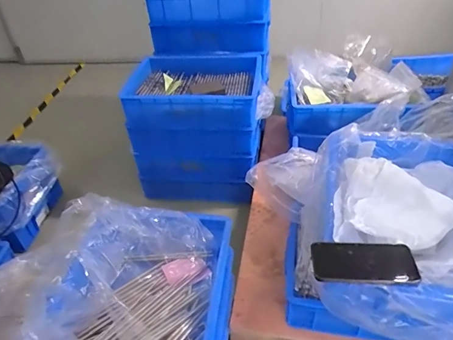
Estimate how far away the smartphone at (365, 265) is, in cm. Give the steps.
Opposite edges: (312, 261), (416, 265)
True size across the line of sight ≈ 17.3 cm
Size in the image = √((416 − 312)² + (265 − 261)²) = 104 px
Focal length ≈ 370 px
Distance = focal length × true size ÷ size in the image = 370 × 17.3 ÷ 104 = 61.5 cm
